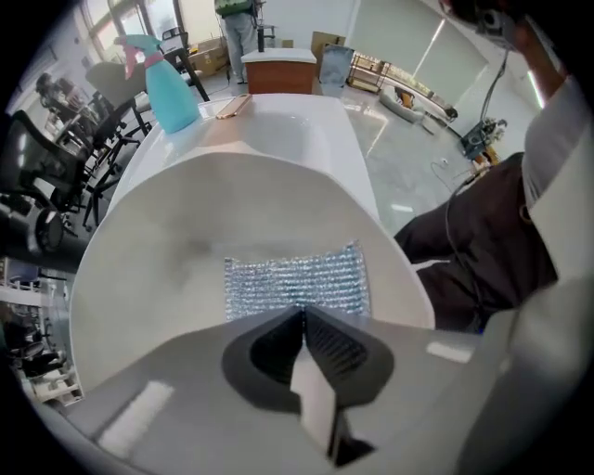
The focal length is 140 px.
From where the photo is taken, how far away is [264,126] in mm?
185

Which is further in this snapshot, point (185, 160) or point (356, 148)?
point (356, 148)

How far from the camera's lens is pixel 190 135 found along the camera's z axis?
17.2cm

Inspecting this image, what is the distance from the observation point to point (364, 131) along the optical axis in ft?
4.710

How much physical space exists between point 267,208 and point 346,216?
78 millimetres

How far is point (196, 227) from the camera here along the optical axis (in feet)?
0.473

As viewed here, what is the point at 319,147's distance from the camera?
178 millimetres

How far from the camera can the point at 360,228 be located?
0.361 ft

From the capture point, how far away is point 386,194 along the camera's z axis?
116.3 cm

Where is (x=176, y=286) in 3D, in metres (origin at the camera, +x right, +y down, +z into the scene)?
(-0.161, 0.064, 0.139)

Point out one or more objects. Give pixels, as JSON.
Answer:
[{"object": "teal spray bottle", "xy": [169, 87]}, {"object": "scrubber", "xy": [295, 284]}]

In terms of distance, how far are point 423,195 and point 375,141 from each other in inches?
33.87

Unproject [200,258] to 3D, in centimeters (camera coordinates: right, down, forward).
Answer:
(-13.0, 2.8, 15.5)

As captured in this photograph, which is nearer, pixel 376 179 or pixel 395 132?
pixel 376 179

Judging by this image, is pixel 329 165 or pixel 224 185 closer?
pixel 224 185

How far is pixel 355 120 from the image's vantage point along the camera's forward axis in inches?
58.96

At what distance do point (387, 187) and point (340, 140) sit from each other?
1310 millimetres

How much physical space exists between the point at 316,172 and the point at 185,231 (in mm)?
163
